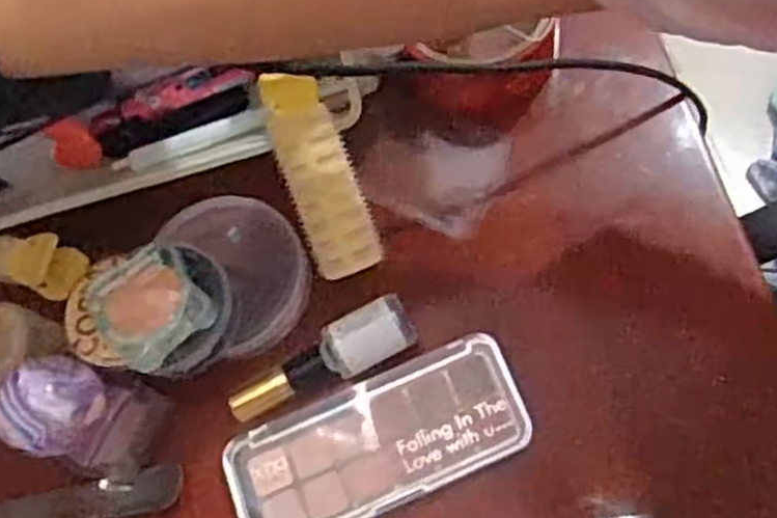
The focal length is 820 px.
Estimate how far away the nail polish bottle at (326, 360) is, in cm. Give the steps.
Edges: (232, 416), (407, 315)
True span ≈ 9.9 cm
Span in pixels = √((407 - 232)² + (416 - 315)²) = 202 px
Distance from the camera = focal length × true span / span in pixels = 820 × 9.9 / 202 = 40.2 cm
